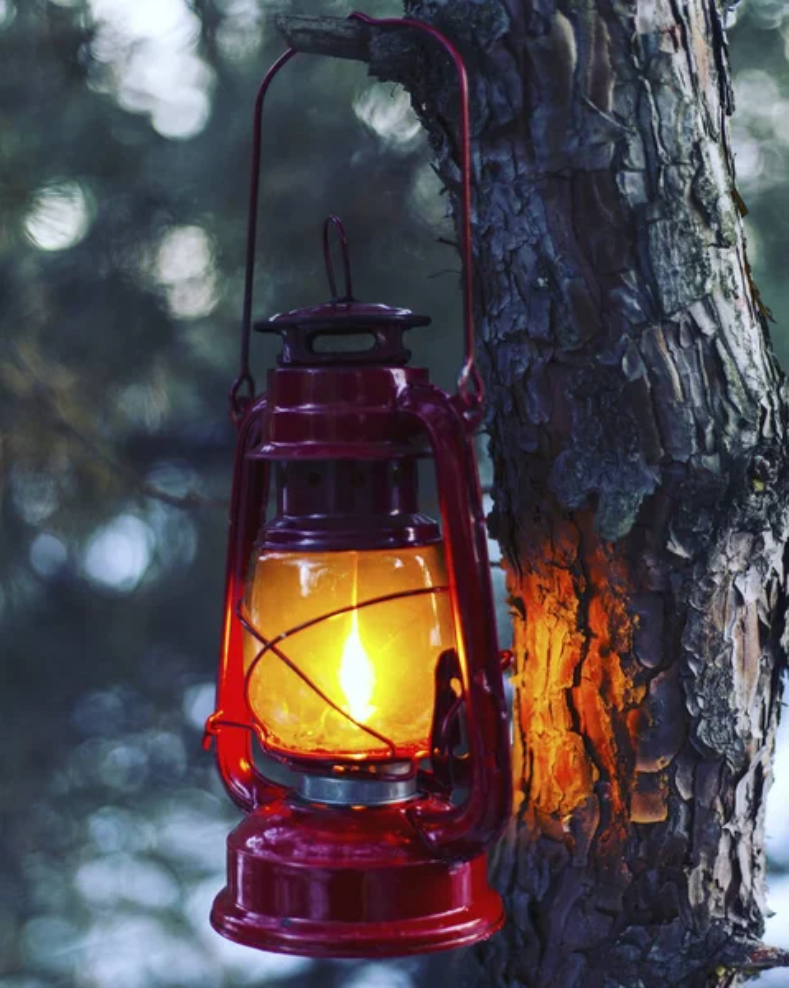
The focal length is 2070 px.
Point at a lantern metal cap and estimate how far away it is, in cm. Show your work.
Pixel: (341, 321)
Opposite edges: (257, 321), (427, 325)
Apparent size = √((427 - 257)² + (325 - 321)²) = 170 px
True size ≈ 6.4 cm
Depth = focal length · true size / apparent size = 2070 · 6.4 / 170 = 77.9 cm
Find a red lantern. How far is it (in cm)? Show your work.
Pixel: (358, 634)
Opposite edges: (358, 15), (364, 950)
Apparent size = √((364 - 358)² + (950 - 15)²) = 935 px
True size ≈ 35.5 cm
Depth = focal length · true size / apparent size = 2070 · 35.5 / 935 = 78.6 cm
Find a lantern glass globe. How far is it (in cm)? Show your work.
Pixel: (348, 649)
Opposite edges: (322, 758), (371, 550)
Apparent size = √((371 - 322)² + (758 - 550)²) = 214 px
True size ≈ 8.1 cm
Depth = focal length · true size / apparent size = 2070 · 8.1 / 214 = 78.4 cm
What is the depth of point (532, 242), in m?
0.862
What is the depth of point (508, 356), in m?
0.880
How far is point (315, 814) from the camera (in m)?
0.785
